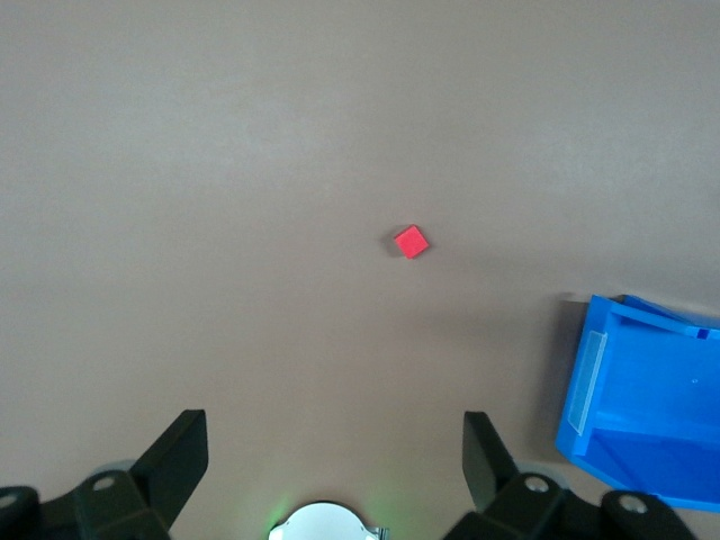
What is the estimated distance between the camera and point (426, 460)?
0.693m

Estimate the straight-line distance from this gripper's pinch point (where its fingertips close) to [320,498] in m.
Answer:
0.632

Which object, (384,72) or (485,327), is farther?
(485,327)

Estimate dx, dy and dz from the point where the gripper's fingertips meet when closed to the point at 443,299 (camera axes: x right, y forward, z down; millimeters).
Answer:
(128, 478, -25)

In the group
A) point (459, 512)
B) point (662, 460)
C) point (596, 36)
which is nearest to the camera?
point (596, 36)

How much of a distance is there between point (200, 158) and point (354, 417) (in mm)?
451

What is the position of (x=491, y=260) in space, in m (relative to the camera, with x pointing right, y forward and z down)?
(0.184, 0.629, -0.021)

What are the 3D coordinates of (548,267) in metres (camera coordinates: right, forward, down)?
(0.267, 0.628, -0.011)

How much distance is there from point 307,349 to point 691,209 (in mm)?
586

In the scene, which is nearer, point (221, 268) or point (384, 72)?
point (384, 72)

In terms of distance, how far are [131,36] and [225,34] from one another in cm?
13.0

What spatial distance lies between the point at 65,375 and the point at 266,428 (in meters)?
0.328

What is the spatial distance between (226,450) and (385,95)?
595 mm

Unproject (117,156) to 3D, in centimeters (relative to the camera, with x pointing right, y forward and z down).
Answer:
(-35.0, 61.6, -16.8)

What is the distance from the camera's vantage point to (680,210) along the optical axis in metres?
0.609

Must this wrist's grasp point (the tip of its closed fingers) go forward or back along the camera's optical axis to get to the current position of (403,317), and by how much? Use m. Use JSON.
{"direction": "forward", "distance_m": 0.485}

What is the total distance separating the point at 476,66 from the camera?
1.906ft

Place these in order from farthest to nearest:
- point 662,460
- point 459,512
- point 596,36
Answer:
point 459,512 > point 662,460 > point 596,36

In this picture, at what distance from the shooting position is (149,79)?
59.5cm

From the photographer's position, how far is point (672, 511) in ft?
0.316

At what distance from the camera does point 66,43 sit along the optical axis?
59.1cm

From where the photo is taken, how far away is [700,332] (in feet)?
1.635

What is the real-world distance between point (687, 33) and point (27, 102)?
2.958 feet

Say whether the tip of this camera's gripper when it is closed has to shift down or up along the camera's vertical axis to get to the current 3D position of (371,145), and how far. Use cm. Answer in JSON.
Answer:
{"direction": "up", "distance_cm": 24.1}

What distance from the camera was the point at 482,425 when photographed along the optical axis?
0.452 ft

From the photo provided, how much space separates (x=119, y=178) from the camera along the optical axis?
0.621 m
